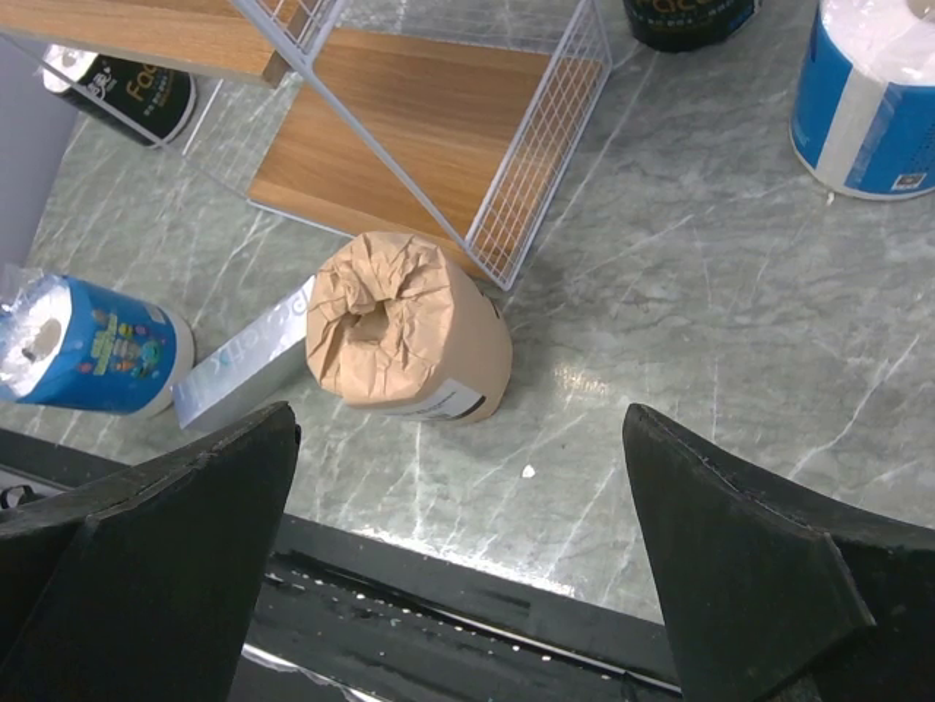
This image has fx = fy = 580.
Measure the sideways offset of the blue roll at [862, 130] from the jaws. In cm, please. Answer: right 20.9
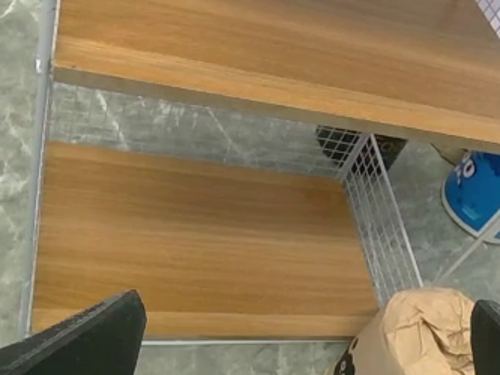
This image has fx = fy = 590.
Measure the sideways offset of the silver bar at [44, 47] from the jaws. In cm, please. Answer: left 11.4
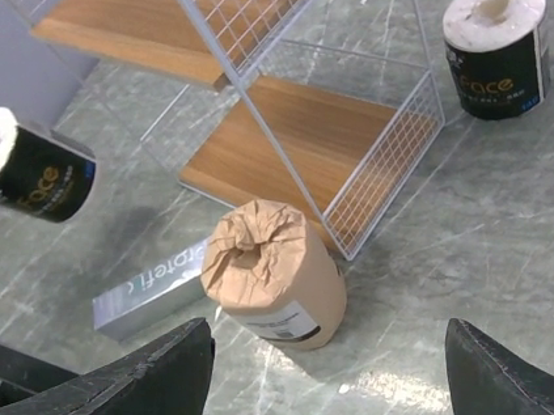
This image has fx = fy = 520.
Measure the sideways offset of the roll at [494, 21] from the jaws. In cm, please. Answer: right 14.4
